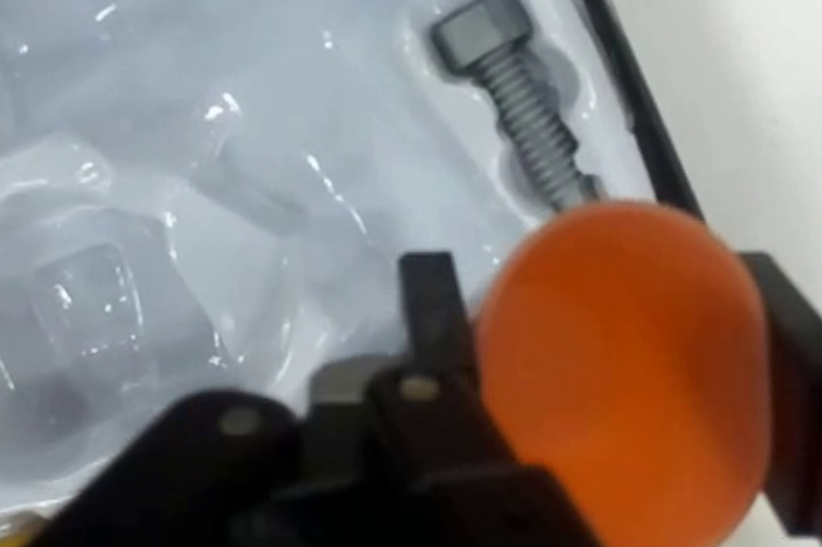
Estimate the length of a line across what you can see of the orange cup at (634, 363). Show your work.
Actual size ≈ 4.3 cm
Opposite edges: (526, 239), (753, 500)
Size in the image = √((753 - 526)² + (500 - 239)²) = 346 px
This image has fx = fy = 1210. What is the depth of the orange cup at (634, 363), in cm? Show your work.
Depth = focal length × actual size / size in the image = 1210 × 4.3 / 346 = 15.0 cm
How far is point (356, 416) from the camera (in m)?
0.128
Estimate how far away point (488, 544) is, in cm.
9.4
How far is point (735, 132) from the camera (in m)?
0.307
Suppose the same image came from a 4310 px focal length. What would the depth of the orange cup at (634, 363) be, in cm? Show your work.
Depth = focal length × actual size / size in the image = 4310 × 4.3 / 346 = 53.6 cm
